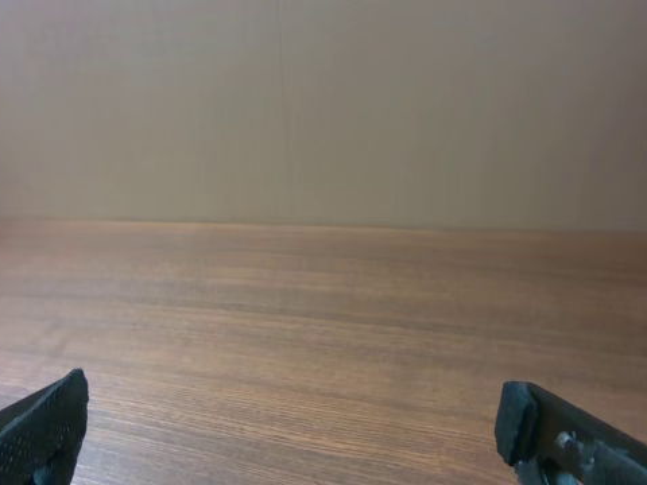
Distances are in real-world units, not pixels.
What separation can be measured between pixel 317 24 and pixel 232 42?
117 millimetres

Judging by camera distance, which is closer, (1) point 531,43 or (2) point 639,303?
(2) point 639,303

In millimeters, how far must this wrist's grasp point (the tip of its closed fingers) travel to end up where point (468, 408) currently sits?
275

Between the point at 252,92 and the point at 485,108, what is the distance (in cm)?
30.3

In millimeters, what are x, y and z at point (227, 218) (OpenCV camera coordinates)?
(-155, -38, 693)

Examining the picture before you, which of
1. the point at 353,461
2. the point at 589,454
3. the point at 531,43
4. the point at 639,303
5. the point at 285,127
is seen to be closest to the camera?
the point at 589,454

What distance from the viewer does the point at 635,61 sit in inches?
19.37

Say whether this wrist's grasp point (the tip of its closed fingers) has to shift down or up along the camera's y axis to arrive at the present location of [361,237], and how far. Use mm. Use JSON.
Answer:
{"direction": "up", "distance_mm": 41}

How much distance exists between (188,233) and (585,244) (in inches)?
21.24

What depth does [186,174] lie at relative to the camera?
674 mm

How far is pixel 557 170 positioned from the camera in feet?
1.83

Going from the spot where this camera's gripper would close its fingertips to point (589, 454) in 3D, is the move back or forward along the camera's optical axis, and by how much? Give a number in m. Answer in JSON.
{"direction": "back", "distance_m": 0.023}

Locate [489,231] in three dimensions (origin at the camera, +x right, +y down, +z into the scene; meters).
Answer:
(0.223, -0.016, 0.602)

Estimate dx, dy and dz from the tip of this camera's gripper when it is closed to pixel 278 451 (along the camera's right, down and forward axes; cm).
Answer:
(-2.6, 11.2, 20.8)

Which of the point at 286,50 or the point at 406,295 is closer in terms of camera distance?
the point at 406,295

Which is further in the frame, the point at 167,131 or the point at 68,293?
the point at 167,131

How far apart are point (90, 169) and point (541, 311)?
68.7cm

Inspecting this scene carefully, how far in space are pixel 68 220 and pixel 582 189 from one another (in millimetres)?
809

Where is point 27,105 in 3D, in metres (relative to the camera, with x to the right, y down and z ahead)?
(-0.484, -0.224, 0.681)

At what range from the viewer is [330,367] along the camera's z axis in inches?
14.87

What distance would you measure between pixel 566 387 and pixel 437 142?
0.34 metres

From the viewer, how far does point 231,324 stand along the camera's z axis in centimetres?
44.4

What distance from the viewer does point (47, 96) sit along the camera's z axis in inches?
26.19

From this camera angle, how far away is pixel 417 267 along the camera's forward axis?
52.6 cm

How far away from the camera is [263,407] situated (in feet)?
1.12

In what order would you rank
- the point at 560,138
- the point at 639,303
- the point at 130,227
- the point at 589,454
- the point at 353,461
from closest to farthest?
1. the point at 589,454
2. the point at 353,461
3. the point at 639,303
4. the point at 560,138
5. the point at 130,227

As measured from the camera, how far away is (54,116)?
679mm
